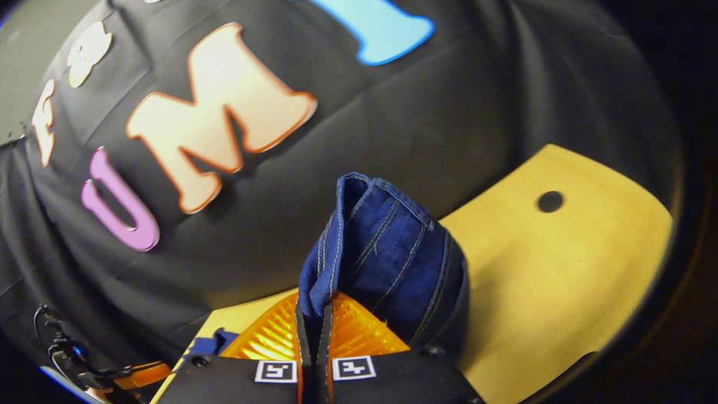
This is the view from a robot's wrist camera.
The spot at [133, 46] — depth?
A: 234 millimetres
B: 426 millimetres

A

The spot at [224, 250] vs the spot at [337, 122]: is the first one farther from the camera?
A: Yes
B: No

A

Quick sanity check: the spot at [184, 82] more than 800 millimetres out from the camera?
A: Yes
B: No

B

